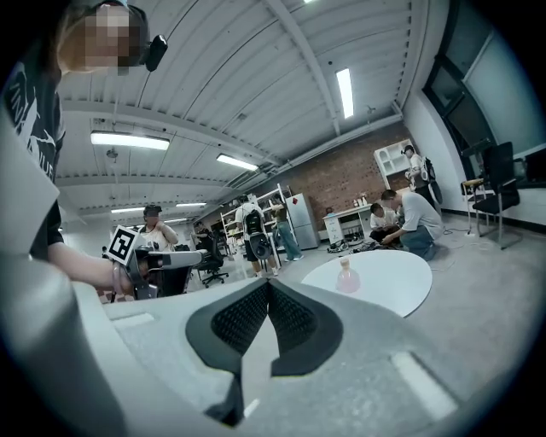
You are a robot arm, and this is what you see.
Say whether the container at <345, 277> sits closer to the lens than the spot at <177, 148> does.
yep
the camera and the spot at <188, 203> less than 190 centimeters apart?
nope
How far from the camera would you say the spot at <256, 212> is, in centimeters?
About 217.9 centimeters.
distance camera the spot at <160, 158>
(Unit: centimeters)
Depth: 211.1 centimeters.
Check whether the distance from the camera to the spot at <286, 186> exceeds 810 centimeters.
nope
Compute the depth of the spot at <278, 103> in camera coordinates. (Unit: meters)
Estimated at 1.825 meters.
